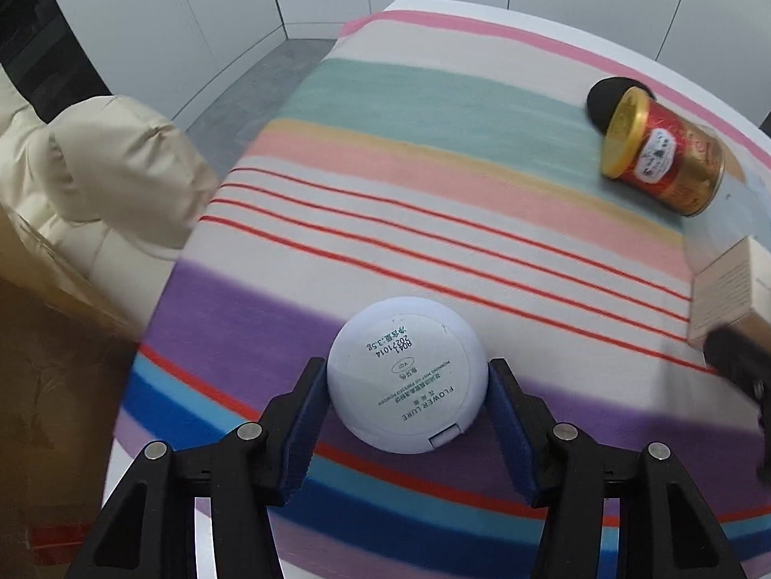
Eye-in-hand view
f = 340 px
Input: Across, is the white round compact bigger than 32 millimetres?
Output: yes
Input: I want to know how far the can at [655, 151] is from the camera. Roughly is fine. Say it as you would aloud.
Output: one hundred twenty-three millimetres
